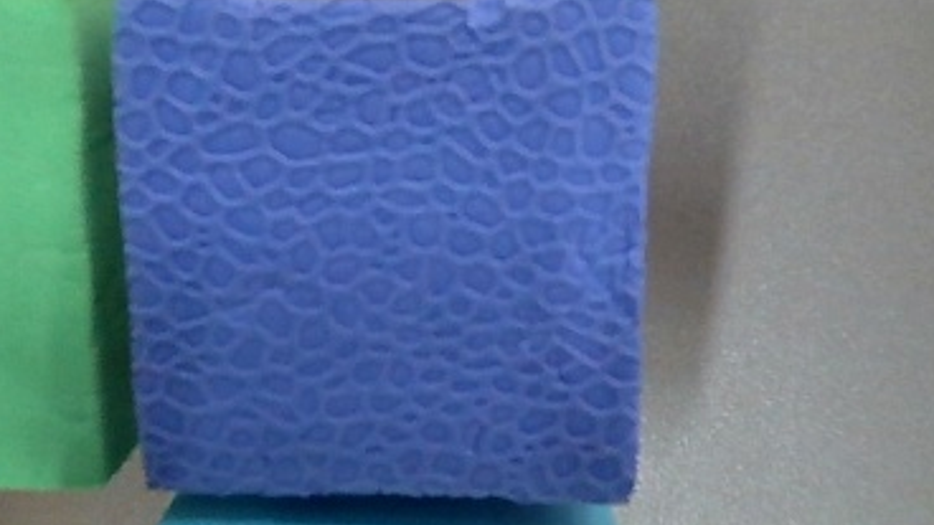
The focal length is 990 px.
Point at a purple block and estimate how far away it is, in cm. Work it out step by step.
Location: (381, 196)
Edge pixels: (125, 243), (643, 243)
Apparent size = 643 - 125 = 518 px
Physical size ≈ 5.7 cm
Depth = focal length · physical size / apparent size = 990 · 5.7 / 518 = 10.9 cm
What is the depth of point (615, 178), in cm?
10.5
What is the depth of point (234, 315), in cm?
11.0
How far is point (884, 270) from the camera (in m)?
0.17
